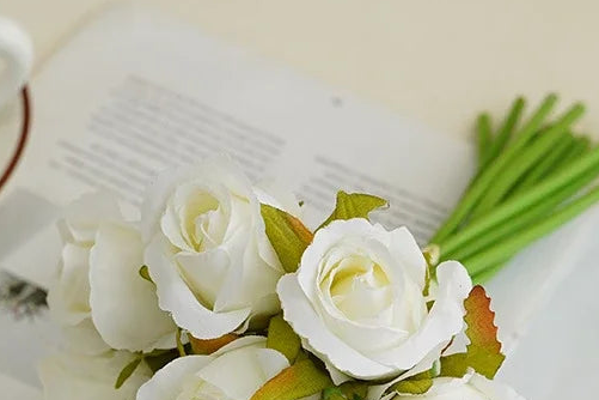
Prompt: I'd like the distance from the camera to the green leaf at column 482, row 334. Give it in m.
Response: 0.436 m

Prompt: Give me the depth of the green stem at column 575, row 207. Give it in m.
Response: 0.573 m

Prompt: Compare the surface at column 142, row 362 with the flower stem bundle at column 541, row 181: which one is closer to the camera?
Response: the surface at column 142, row 362

Prompt: Distance of the surface at column 368, row 119 from the lens, in m?
Response: 0.621 m

